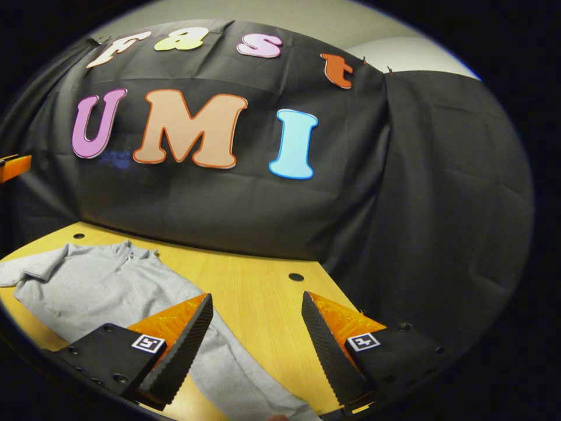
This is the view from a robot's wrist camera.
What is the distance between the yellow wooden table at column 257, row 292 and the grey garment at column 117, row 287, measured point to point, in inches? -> Roughly 14.7 inches.
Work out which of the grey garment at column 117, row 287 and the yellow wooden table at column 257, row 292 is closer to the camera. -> The grey garment.
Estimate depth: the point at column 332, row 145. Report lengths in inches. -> Roughly 27.4 inches.
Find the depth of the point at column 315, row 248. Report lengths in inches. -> Roughly 29.9 inches.
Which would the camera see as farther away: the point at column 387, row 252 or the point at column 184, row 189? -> The point at column 387, row 252.
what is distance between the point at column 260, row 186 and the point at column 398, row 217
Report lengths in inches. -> Roughly 23.0 inches.
